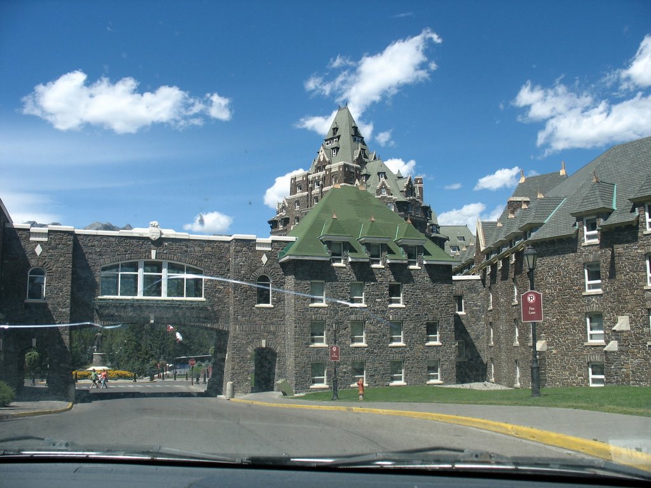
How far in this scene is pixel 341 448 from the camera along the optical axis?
27.3ft

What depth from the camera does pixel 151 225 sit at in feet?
112

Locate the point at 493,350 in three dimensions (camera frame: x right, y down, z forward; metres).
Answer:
(11.01, 6.97, 41.16)

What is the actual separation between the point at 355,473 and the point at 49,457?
2.83m

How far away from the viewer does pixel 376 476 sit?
17.1 ft

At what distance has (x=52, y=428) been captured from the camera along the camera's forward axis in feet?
28.6

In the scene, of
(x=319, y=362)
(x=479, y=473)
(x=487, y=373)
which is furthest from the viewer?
(x=487, y=373)

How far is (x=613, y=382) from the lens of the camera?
28.3 m

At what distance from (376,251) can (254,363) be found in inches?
389

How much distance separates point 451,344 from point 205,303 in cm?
1549

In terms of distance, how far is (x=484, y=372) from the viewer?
42875 mm

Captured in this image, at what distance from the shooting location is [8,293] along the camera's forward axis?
31516 mm

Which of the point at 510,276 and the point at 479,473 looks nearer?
the point at 479,473

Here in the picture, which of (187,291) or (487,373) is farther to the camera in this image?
(487,373)

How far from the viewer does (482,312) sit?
43469mm

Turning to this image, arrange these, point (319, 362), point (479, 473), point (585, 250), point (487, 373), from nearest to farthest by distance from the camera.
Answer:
point (479, 473)
point (585, 250)
point (319, 362)
point (487, 373)

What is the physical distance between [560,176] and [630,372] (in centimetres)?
1848

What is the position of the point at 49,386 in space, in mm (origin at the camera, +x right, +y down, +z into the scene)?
(-13093, 6750, 29875)

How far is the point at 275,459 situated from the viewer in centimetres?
577

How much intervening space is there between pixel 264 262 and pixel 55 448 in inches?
1198

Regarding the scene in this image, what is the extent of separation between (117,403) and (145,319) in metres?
16.4

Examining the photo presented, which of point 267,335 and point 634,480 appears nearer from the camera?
point 634,480

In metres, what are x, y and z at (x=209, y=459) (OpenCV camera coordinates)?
(-1.05, 1.94, 5.68)
